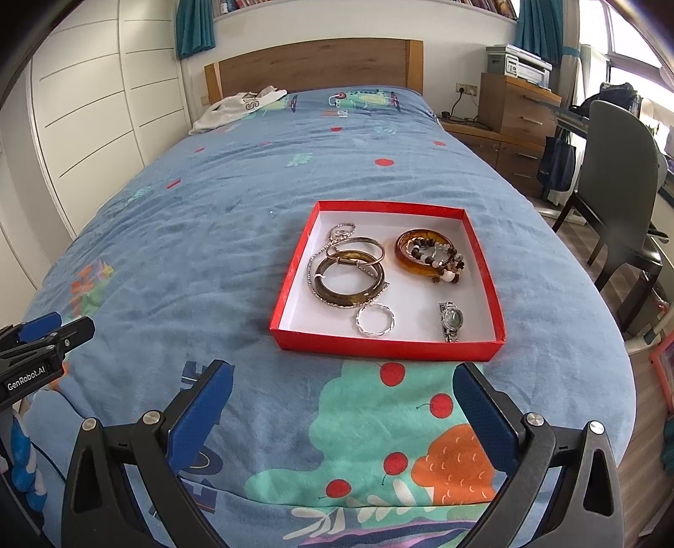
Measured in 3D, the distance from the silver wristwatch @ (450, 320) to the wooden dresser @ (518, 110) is 68.0 in.
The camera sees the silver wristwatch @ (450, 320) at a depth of 9.4 in.
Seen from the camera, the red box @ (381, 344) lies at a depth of 7.8 in.
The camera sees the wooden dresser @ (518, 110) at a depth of 41.8 in.
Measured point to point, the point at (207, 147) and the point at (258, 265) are 33.8 in apart.
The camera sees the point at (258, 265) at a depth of 11.9 in.
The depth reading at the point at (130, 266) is 13.3 in.
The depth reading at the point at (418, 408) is 7.1 in.
